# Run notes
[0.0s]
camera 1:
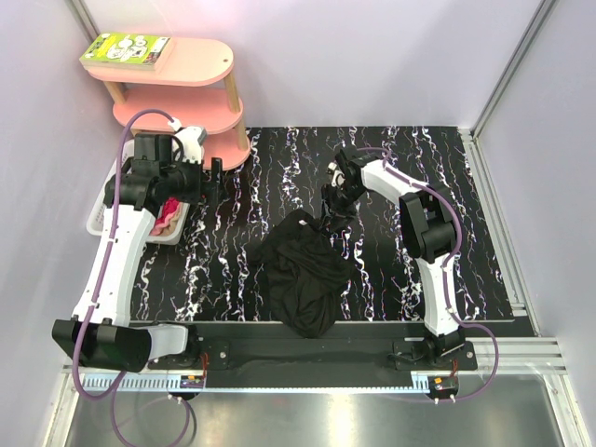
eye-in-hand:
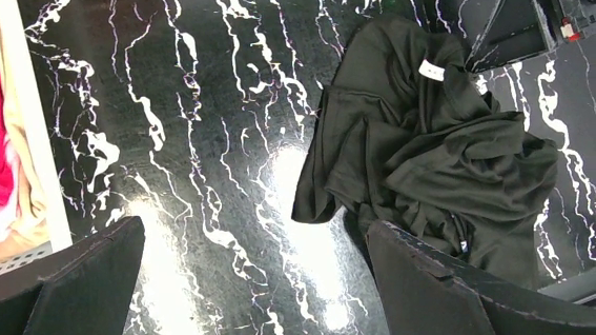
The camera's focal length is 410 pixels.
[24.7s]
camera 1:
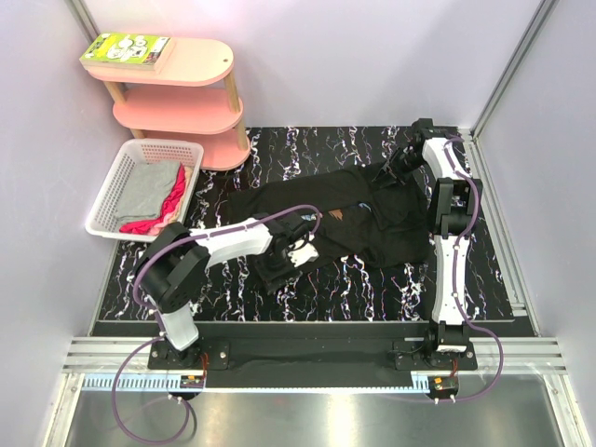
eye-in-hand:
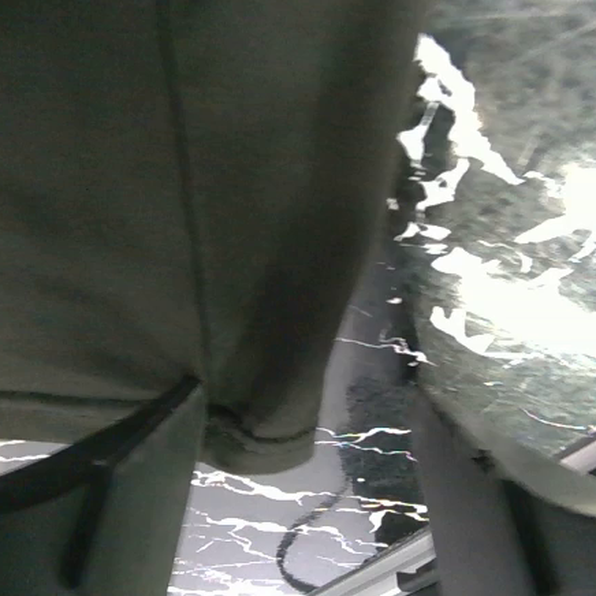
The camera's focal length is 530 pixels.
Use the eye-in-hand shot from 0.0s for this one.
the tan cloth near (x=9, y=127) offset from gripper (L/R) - 172 millimeters to the left
